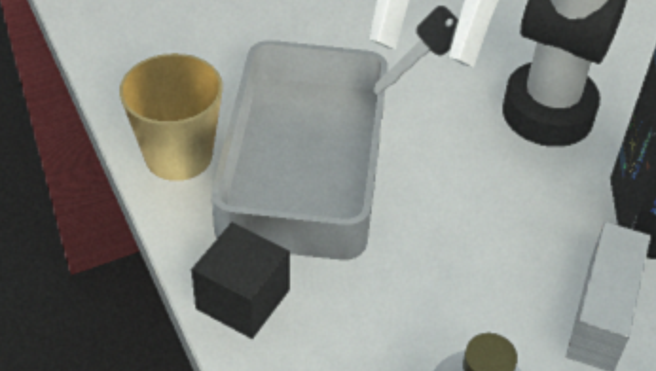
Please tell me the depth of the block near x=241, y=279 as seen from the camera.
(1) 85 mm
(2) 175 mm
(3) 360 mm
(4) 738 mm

(4) 738 mm

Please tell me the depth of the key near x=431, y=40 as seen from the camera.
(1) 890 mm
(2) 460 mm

(2) 460 mm

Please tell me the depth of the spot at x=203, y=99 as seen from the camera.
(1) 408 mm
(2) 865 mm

(2) 865 mm

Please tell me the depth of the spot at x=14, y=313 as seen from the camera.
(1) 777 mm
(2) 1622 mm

(2) 1622 mm

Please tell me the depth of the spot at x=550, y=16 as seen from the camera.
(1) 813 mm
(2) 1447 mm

(1) 813 mm

